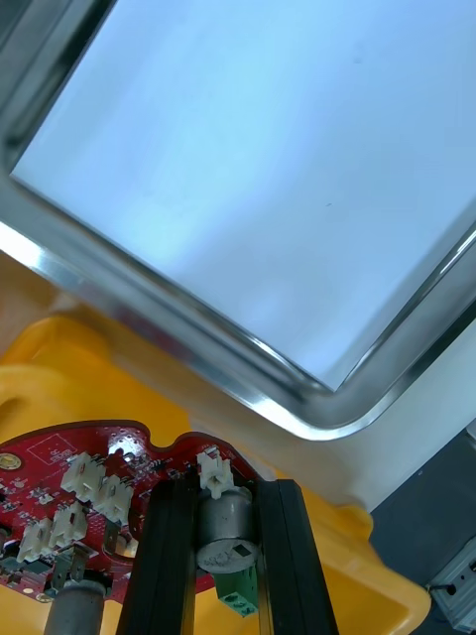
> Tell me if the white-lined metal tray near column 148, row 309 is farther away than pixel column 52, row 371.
yes
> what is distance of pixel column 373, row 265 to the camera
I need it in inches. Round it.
9
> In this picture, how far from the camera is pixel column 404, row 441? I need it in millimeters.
280
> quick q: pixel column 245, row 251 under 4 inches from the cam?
no
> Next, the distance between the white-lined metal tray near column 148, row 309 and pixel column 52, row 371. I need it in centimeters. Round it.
6
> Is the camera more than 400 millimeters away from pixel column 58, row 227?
no
